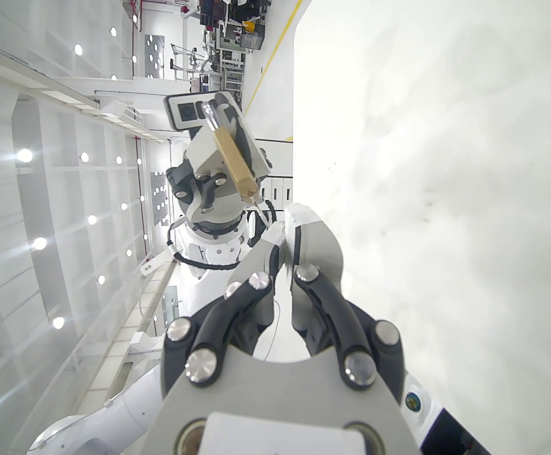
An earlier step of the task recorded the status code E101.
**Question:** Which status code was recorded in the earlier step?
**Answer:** The code was E101.

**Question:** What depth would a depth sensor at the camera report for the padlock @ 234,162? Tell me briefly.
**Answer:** The padlock @ 234,162 sits about 0.4 feet away.

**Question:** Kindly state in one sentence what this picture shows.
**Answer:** The picture shows a close view of a robotic gripper facing a second robotic arm next to a white surface in a brightly lit indoor facility.

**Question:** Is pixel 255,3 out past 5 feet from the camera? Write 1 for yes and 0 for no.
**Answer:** 1

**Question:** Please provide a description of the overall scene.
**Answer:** The photograph shows a robotic gripper with pale fingers and dark linkages beside a broad white surface. Another robotic arm is visible beyond it, with a brass-coloured object fitted with a silver metal part at its end. The background is a bright, spacious indoor facility with many ceiling lights and some equipment.

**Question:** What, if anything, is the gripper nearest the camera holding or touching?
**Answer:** Its fingertips are close to a thin piece at the end of a brass-coloured object, but it is not clear whether they are touching it.

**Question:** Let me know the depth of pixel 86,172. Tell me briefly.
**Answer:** I'd say 13.2 feet.

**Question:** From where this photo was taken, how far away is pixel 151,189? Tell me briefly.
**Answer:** Maybe 19.6 feet.

